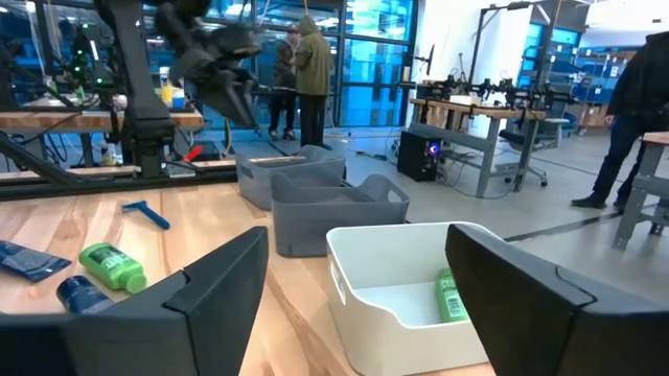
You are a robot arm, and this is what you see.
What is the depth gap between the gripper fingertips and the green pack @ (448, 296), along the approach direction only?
About 19.8 cm.
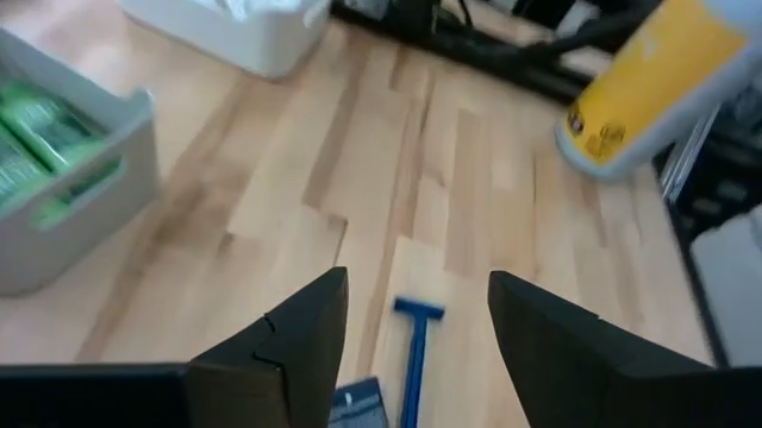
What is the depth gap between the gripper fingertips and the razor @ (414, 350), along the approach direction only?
About 13.3 cm.
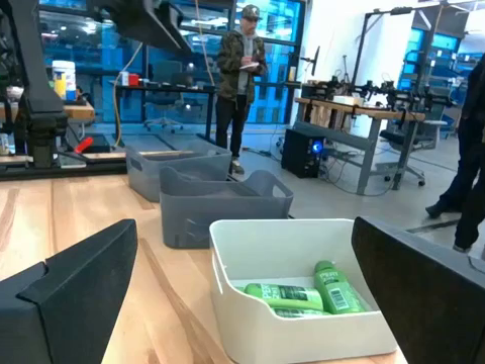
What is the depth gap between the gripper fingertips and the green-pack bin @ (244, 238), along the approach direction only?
About 24.0 cm.
